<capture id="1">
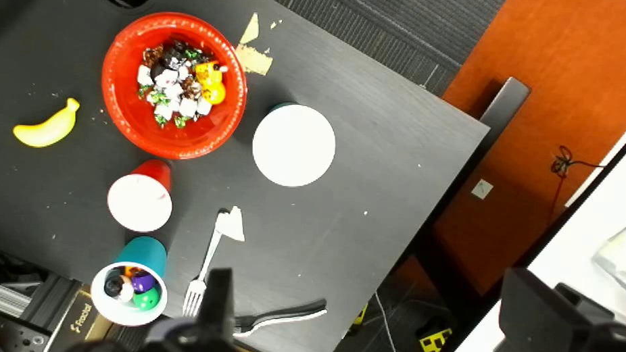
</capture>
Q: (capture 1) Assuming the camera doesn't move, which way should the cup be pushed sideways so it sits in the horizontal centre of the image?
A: right
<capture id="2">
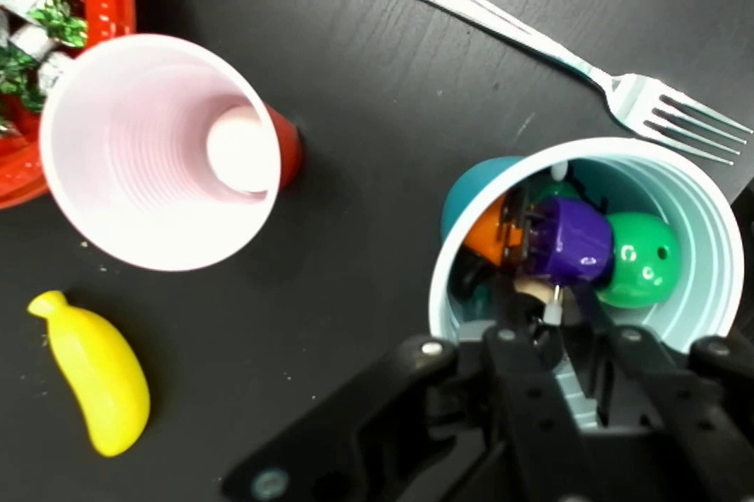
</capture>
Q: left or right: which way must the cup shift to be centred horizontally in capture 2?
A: right
